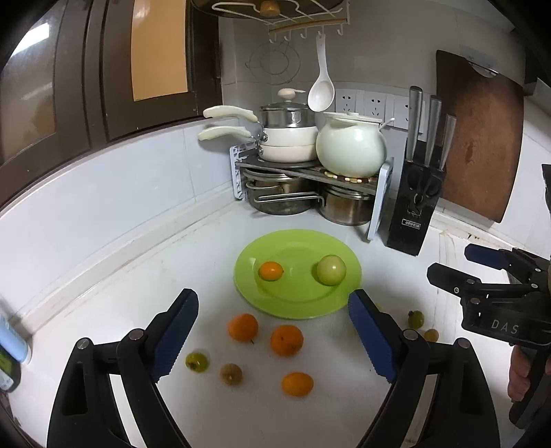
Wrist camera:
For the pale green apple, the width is 0.052 m.
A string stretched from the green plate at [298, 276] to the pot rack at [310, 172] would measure 0.224 m.
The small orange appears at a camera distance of 0.340 m.
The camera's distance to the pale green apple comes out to 0.318 m.
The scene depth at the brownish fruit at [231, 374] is 0.202 m.
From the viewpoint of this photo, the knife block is 0.353 m away.
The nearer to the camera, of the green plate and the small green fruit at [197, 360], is the small green fruit.
